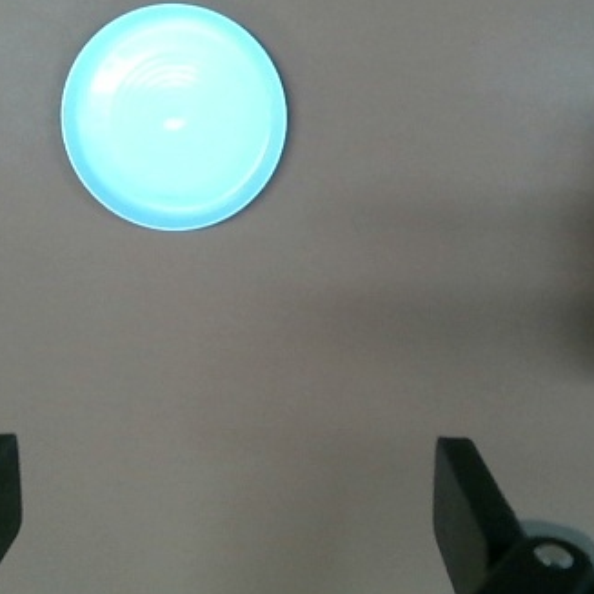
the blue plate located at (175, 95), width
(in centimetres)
18.4
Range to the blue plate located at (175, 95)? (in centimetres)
58.9
